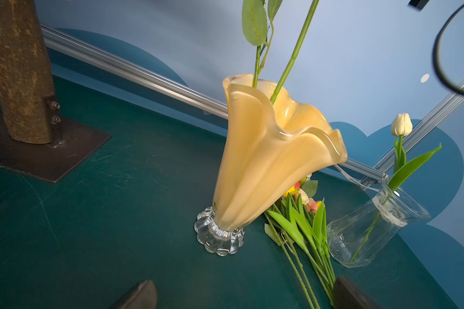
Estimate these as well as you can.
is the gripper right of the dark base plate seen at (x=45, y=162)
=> Yes.
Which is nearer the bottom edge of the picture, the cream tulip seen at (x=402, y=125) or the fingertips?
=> The fingertips.
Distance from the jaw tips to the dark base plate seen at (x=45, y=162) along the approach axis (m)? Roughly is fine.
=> 0.18m.
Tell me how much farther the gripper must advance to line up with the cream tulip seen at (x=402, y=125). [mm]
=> 298mm.
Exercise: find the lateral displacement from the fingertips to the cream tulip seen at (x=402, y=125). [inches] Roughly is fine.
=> Right: 12in.
